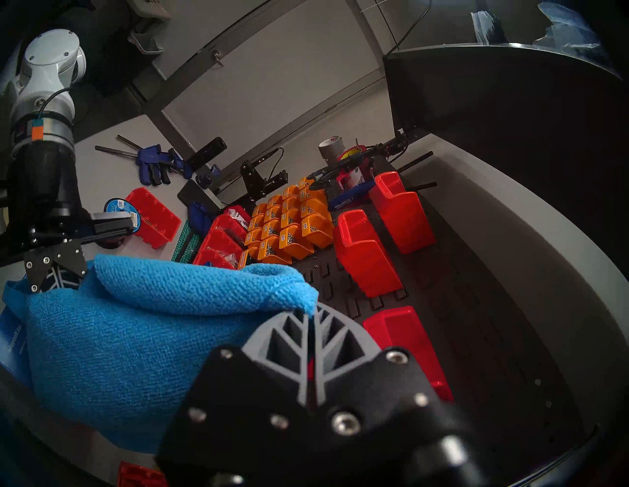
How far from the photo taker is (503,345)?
0.301 meters

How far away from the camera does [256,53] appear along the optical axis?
6.287ft

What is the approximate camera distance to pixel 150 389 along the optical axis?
11.0 cm

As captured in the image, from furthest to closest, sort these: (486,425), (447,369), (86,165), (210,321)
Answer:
(86,165) > (447,369) > (486,425) > (210,321)

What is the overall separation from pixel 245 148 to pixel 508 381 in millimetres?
2626

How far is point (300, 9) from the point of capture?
171.8cm

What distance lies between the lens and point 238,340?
0.105 meters

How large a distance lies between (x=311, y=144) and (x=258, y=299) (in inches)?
88.43

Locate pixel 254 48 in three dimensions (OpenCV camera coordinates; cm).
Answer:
(-49.5, -170.0, 189.0)

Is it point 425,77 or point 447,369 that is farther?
point 425,77

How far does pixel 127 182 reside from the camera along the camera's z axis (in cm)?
66.3

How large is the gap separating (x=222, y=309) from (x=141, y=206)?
0.708 metres

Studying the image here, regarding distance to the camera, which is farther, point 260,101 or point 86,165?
point 260,101

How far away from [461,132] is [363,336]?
28.33 inches

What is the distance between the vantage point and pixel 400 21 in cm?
177.8

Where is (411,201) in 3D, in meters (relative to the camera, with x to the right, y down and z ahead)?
(0.183, -0.071, 0.420)

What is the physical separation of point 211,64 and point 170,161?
68.52 inches

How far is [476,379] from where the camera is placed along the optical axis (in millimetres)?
292

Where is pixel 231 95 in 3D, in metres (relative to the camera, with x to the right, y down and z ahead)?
(-0.739, -1.376, 2.110)

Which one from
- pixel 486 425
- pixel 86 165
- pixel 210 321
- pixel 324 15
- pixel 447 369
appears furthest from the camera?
pixel 324 15

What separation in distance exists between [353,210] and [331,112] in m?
2.174

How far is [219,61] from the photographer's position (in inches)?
75.27
